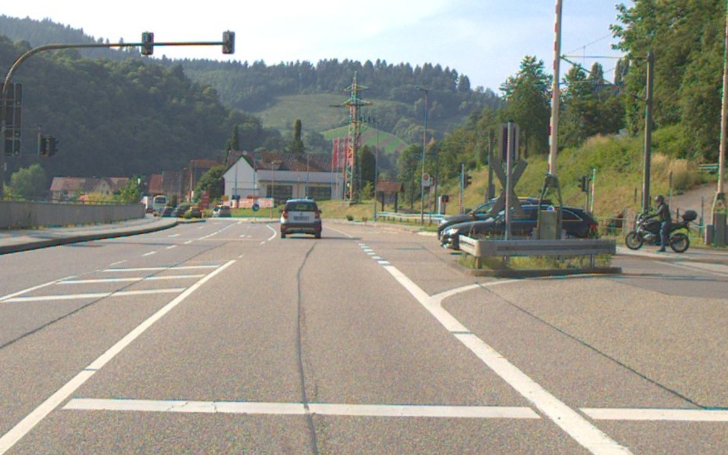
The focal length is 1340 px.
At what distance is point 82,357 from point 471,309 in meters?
7.67

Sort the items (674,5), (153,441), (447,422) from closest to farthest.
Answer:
(153,441), (447,422), (674,5)

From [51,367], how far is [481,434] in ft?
14.4

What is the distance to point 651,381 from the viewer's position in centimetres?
1151

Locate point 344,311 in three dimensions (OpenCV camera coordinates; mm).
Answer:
(-269, 1067, 17863)

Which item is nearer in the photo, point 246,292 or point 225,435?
point 225,435

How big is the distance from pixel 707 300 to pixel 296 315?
23.7 ft

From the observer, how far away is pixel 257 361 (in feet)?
40.5

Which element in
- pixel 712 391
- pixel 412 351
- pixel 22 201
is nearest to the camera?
pixel 712 391

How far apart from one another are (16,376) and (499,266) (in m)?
17.6

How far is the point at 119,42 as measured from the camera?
48.1 meters

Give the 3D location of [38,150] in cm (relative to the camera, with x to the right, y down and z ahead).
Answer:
(-1185, -267, 4826)

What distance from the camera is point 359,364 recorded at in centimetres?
1231

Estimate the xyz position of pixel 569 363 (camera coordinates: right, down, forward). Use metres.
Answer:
(1.91, 1.21, 12.69)

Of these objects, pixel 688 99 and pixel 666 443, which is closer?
pixel 666 443

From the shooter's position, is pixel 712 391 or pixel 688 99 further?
pixel 688 99

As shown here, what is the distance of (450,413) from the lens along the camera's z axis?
9.64 meters

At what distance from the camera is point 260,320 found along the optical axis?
1654 cm

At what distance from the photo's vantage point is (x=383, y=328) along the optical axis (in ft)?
51.9

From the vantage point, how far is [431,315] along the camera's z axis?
17746 mm

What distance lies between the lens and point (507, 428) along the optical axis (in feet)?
29.5

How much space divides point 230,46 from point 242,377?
38203 mm

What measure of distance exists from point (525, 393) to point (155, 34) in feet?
130
